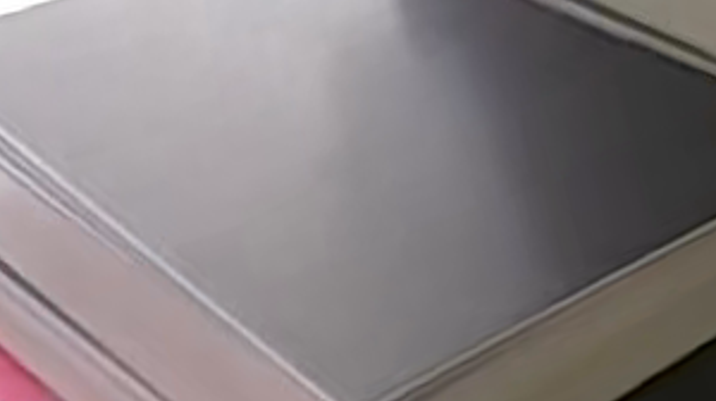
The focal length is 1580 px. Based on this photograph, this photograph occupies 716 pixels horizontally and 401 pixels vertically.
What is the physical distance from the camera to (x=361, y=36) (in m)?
0.76

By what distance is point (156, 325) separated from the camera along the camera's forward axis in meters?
0.61

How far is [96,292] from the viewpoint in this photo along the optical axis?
0.64 m

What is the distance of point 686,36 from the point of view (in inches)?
28.80

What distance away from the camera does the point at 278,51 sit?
2.452ft

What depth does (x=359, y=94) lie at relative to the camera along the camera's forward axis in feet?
2.33

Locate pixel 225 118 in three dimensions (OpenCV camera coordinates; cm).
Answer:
(-5.8, -3.6, 70.1)

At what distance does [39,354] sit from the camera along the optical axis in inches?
28.62

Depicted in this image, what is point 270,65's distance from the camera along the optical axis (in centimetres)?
73.6

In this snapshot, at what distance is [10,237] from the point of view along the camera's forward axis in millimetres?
704

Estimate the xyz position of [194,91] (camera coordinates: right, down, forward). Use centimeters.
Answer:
(-7.4, -4.9, 72.1)
